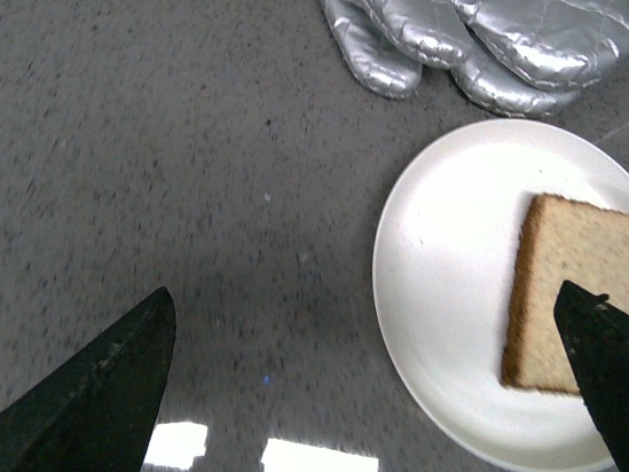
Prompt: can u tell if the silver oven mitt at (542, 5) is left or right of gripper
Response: right

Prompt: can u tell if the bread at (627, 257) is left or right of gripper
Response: right

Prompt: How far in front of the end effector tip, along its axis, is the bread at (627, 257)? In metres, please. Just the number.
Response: 0.125

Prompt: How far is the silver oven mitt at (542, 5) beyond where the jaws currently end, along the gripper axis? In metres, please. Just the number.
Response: 0.202

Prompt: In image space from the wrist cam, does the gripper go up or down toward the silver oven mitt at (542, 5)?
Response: up

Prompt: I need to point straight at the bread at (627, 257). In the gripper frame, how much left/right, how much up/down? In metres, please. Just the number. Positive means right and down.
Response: 0.160, 0.076

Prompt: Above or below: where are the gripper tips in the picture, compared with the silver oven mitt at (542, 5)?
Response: below

